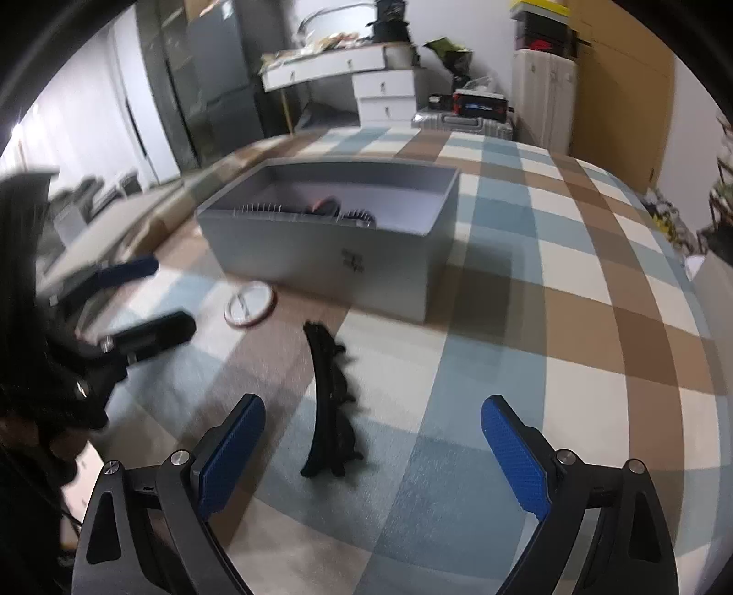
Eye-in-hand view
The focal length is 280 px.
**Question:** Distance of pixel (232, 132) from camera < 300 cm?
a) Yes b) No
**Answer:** a)

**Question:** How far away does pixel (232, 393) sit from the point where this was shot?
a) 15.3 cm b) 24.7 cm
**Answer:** a)

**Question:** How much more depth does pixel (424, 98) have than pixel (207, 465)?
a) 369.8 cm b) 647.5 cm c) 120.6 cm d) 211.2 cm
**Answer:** c)

